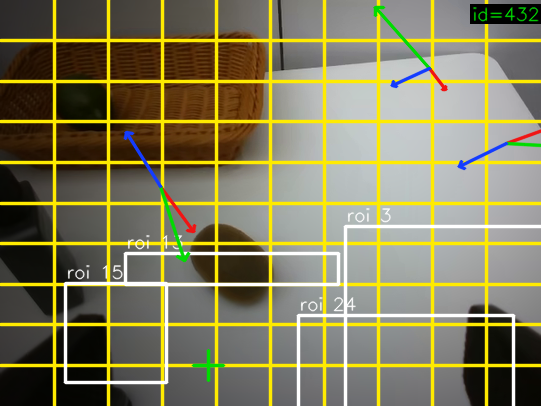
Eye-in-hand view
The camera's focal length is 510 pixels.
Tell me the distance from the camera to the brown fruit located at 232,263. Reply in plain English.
Roughly 0.425 m.

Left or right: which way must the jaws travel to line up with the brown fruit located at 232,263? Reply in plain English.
Left, no doubt.

